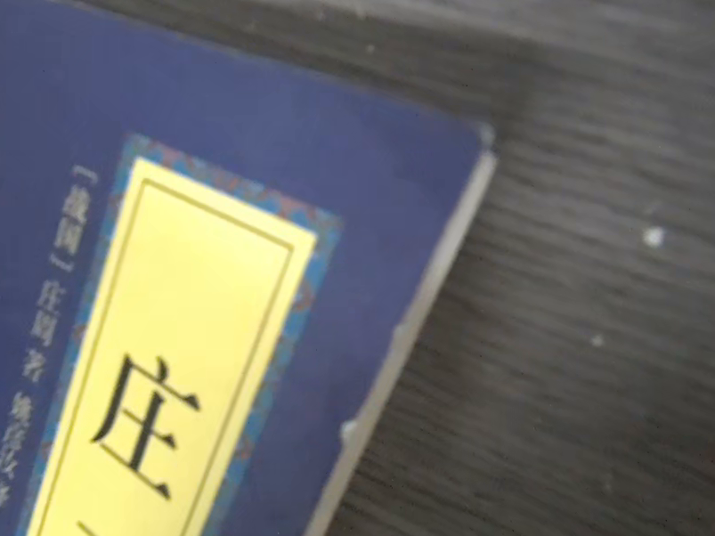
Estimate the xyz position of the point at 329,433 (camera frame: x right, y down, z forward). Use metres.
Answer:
(-0.004, 0.020, 0.075)

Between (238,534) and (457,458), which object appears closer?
(238,534)

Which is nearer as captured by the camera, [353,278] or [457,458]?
[353,278]

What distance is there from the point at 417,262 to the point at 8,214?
63mm

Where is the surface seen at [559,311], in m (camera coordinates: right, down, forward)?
(0.027, 0.007, 0.095)

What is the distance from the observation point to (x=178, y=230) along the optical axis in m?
0.080

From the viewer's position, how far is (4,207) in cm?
8.8

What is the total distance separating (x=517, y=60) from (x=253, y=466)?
0.064m

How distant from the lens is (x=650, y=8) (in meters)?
0.094

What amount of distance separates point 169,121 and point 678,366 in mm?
76

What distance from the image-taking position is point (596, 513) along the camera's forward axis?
9.5 centimetres

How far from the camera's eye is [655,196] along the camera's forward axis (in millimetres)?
94

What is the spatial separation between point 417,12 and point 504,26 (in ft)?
0.039

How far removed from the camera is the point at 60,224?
85mm

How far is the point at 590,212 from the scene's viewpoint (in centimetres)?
9.5

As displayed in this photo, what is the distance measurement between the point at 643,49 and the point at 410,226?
4.1 centimetres

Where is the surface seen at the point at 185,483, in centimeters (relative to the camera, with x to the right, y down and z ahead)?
(-2.4, 2.8, 7.8)

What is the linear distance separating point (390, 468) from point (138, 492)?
41 mm

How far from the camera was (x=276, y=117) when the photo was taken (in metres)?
0.078

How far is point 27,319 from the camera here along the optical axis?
0.086 meters
